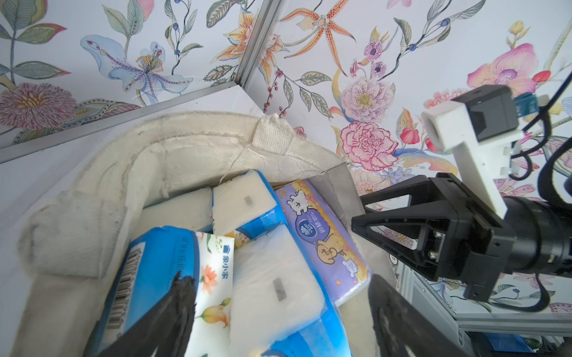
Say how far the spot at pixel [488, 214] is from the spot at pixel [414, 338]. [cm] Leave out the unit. 14.0
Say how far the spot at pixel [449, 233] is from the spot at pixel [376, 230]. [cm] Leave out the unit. 5.8
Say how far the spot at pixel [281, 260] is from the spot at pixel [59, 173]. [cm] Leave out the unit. 39.5
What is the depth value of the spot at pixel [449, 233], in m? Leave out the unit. 0.152
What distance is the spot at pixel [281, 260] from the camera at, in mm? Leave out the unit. 164
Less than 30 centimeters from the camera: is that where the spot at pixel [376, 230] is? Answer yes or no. yes
